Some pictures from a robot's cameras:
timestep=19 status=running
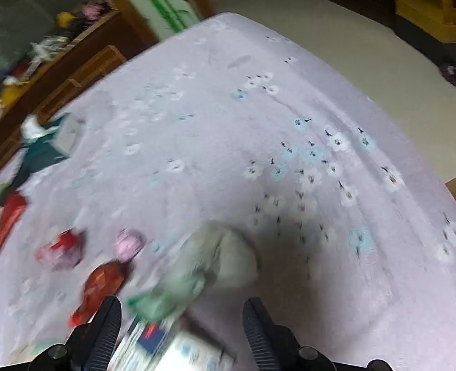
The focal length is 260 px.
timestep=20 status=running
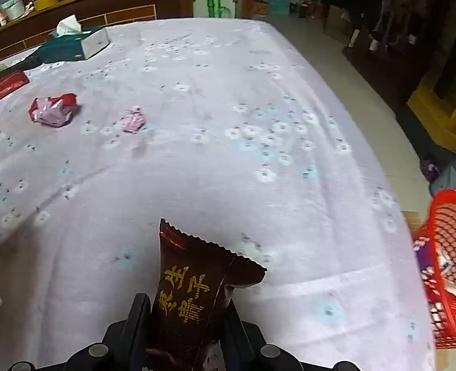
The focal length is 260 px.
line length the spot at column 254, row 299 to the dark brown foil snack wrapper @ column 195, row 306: 10.4 cm
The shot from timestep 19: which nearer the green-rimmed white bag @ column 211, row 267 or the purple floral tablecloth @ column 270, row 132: The green-rimmed white bag
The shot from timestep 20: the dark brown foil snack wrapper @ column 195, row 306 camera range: 9.2 cm
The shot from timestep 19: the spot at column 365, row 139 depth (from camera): 23.2 cm
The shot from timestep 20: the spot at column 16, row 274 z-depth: 16.9 cm
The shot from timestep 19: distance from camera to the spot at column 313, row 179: 23.3 cm
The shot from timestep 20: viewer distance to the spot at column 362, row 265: 20.5 cm
